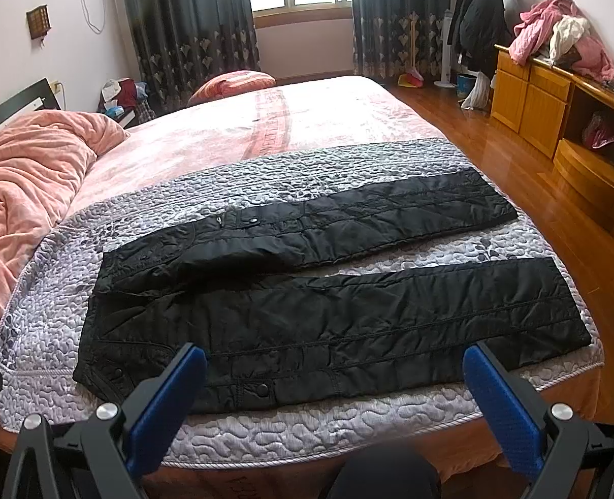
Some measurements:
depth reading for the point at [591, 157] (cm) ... 118.3
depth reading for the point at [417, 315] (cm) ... 44.9
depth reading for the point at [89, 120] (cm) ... 119.7
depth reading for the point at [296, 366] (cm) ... 42.8
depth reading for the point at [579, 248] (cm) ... 108.0
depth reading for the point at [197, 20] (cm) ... 236.1
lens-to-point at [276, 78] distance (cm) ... 298.0
